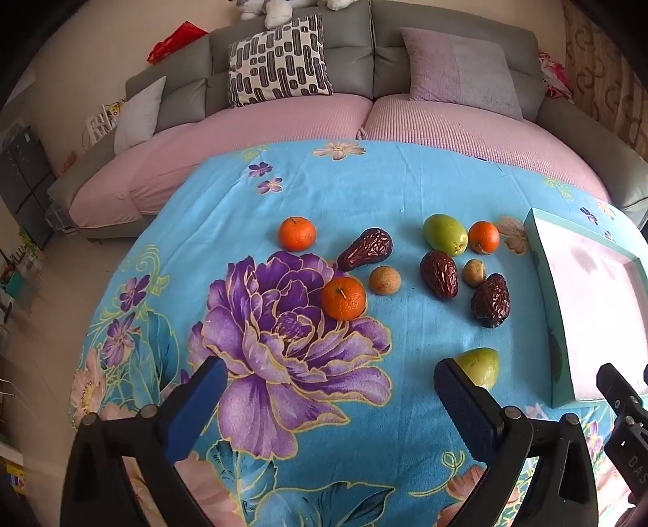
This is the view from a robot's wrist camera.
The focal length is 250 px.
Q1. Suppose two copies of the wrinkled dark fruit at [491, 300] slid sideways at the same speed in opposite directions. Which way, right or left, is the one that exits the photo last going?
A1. left

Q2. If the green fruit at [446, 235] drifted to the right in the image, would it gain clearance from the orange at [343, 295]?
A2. yes

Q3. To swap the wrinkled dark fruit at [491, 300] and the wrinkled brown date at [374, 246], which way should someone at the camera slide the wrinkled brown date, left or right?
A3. right

